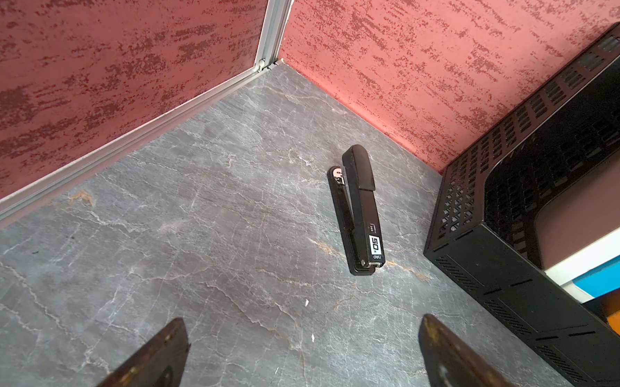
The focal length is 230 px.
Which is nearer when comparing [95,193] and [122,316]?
[122,316]

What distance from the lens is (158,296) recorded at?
0.185 metres

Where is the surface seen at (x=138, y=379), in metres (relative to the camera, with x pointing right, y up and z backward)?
(-0.050, -0.051, -0.066)

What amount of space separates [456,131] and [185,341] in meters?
0.528

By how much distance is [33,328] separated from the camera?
14.8 cm

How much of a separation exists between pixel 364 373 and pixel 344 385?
0.023 metres

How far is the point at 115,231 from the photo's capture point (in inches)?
7.74

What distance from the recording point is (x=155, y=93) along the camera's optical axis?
12.21 inches

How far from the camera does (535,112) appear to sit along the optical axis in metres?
0.346

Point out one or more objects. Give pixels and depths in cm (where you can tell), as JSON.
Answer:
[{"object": "black mesh file rack", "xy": [477, 259]}, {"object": "black stapler", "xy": [359, 212], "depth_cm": 27.2}]

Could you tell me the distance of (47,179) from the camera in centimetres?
23.7

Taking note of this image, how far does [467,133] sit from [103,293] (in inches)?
22.44

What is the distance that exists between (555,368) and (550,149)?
305mm

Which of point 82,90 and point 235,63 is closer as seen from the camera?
point 82,90

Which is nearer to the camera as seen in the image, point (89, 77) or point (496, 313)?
point (89, 77)

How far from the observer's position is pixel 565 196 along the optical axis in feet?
1.045

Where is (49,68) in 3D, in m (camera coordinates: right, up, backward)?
(-0.223, 0.100, -0.193)

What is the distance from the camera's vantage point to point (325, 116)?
430 mm
